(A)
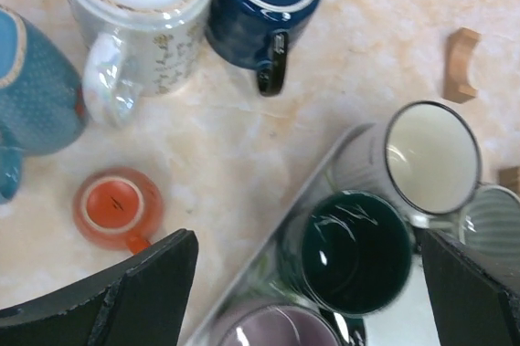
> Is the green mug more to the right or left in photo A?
right
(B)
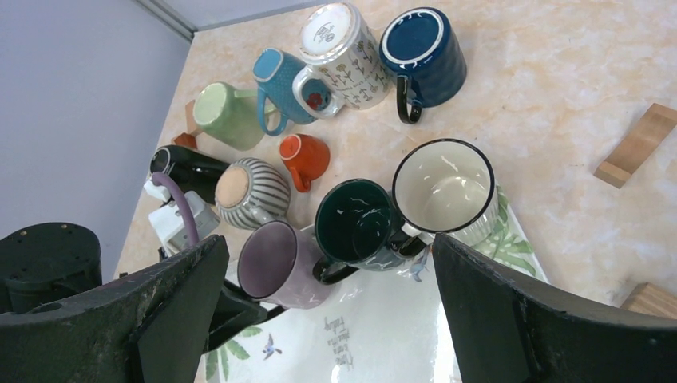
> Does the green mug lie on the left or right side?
left
